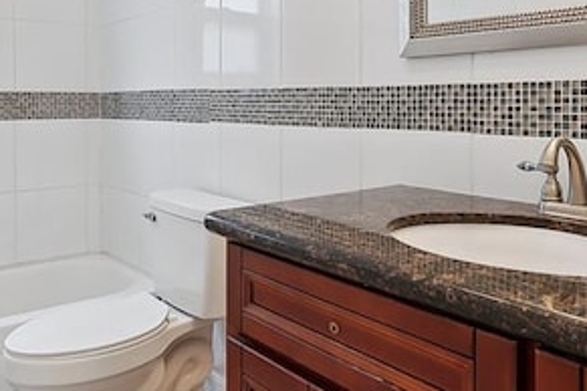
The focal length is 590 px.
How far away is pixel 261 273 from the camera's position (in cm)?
109

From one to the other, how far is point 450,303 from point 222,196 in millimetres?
1434

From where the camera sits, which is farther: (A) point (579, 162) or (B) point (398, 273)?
(A) point (579, 162)

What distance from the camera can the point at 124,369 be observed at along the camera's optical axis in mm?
1783

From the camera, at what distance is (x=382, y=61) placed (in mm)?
1512

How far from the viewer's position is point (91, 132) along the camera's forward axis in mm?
2968

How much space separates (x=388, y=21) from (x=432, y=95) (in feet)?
0.78

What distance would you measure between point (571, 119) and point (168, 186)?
5.47 ft

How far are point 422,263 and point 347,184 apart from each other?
0.84m

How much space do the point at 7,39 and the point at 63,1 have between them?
337 mm

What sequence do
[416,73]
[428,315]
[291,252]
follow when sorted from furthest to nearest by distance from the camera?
[416,73] → [291,252] → [428,315]

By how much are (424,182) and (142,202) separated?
1.57 meters

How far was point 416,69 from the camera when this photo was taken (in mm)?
1436

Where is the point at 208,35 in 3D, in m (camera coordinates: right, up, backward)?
(-0.31, 0.60, -2.13)

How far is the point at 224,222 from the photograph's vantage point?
1128 millimetres

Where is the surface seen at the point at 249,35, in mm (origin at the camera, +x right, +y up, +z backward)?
(-150, 543, -1935)

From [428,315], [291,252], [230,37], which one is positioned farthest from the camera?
[230,37]

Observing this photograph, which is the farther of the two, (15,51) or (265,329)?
(15,51)

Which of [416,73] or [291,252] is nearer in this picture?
[291,252]

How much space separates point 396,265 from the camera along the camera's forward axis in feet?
2.69

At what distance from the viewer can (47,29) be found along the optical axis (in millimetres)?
2763

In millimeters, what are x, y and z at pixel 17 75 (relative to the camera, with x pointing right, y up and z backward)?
(-1293, 565, -2698)

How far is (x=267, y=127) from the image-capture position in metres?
1.90
